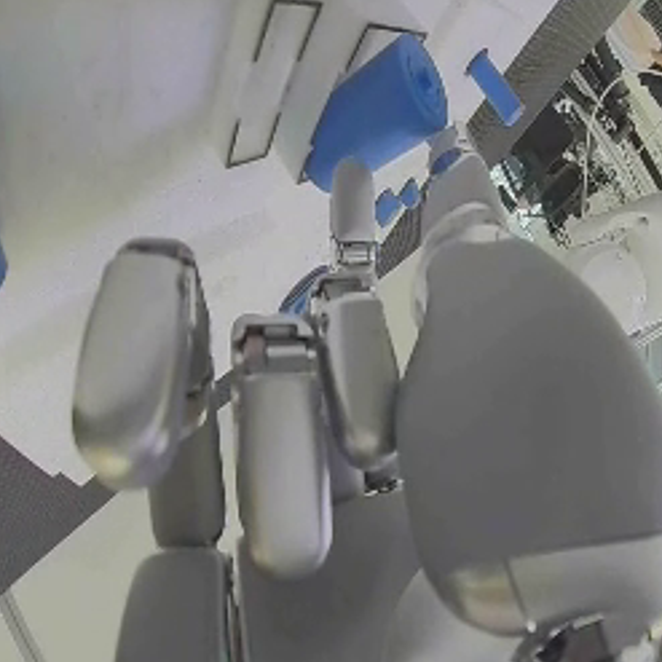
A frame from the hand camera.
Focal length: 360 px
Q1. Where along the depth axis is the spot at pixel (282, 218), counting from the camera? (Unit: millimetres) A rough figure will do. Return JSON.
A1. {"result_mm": 208}

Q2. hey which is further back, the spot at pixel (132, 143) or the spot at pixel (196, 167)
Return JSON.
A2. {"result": "spot at pixel (196, 167)"}

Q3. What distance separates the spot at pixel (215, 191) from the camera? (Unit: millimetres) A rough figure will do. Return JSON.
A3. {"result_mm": 148}

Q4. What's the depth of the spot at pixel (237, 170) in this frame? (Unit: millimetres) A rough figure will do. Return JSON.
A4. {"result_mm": 147}

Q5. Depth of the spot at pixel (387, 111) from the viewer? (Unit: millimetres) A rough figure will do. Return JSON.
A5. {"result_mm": 112}

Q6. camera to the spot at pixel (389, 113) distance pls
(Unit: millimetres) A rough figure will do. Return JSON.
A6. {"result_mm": 112}

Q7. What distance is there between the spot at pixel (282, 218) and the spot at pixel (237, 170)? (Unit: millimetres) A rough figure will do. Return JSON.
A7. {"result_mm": 63}

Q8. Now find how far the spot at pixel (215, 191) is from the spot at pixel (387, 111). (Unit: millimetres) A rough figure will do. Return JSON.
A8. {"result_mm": 78}

